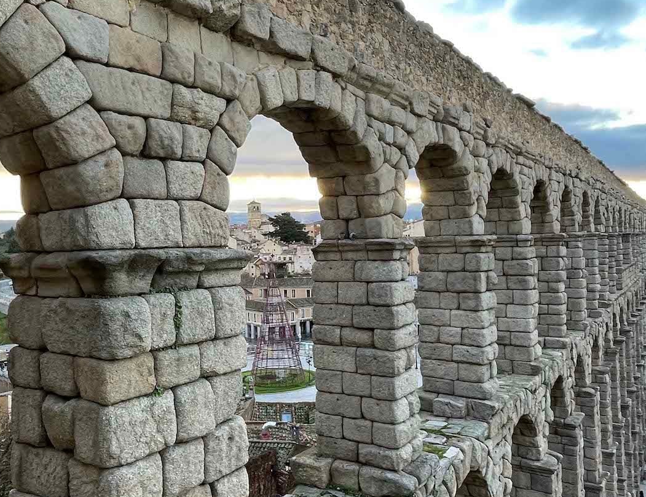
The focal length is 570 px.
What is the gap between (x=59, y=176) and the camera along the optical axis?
136 inches

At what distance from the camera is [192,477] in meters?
3.78

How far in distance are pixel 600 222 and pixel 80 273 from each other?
1980 centimetres

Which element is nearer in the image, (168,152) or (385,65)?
(168,152)

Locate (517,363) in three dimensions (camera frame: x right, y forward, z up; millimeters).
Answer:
(3620, 10615, -2145)

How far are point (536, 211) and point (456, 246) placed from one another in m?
5.64

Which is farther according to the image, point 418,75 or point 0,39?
point 418,75

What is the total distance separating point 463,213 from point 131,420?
6.15 m

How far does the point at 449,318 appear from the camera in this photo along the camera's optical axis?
853 cm

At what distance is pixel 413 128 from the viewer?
7108 millimetres

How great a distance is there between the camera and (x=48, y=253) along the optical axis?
3621 millimetres

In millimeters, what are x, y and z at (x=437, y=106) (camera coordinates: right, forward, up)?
(1543, 7657, 1915)

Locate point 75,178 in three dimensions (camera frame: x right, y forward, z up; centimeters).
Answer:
(-146, 338, 41)

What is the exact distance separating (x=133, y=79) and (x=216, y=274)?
55.7 inches

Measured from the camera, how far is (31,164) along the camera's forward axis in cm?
355

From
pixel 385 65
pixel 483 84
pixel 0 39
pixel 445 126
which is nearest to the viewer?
pixel 0 39

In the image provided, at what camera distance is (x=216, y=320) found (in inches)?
159

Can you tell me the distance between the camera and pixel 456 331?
846cm

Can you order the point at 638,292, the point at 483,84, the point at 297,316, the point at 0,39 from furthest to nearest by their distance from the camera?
the point at 297,316
the point at 638,292
the point at 483,84
the point at 0,39

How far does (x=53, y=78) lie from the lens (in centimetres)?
322

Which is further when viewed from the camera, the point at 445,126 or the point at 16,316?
the point at 445,126

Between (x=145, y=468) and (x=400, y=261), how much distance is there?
3.78 metres

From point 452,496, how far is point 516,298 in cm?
471
